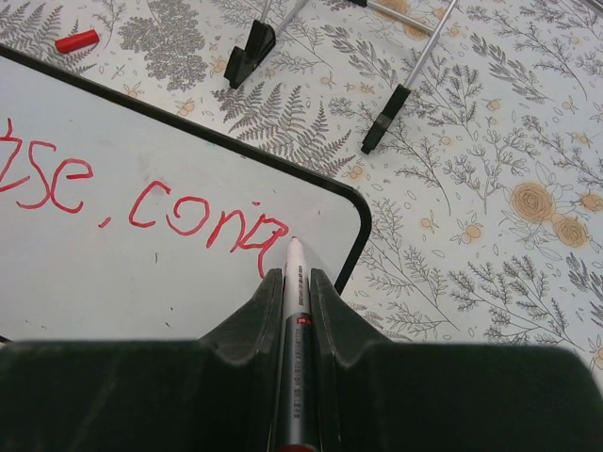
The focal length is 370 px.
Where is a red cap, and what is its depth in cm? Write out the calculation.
Position in the image: (72, 42)
Edges: (57, 48), (97, 35)
Size in the image = √((97 - 57)² + (48 - 35)²) = 42 px
Physical size ≈ 4.2 cm
Depth = focal length · physical size / size in the image = 370 · 4.2 / 42 = 37.0 cm
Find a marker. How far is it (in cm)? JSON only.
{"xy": [296, 419], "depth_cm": 7.9}
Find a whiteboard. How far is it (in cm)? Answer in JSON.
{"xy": [128, 150], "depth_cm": 20.3}
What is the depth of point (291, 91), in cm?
37.3
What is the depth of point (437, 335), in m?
0.298
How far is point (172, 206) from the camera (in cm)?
21.3
